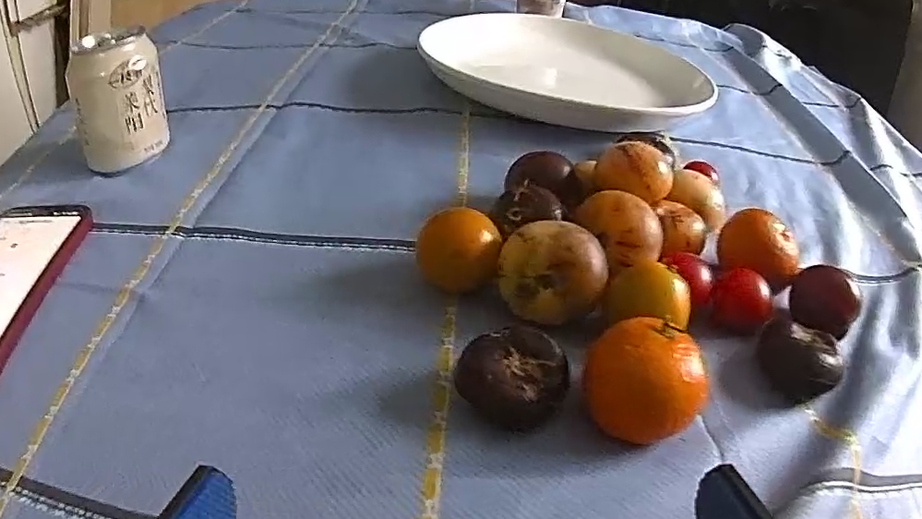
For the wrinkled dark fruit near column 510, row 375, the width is 0.038 metres.
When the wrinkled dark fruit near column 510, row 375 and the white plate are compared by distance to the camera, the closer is the wrinkled dark fruit.
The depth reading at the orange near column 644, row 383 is 0.179 metres.
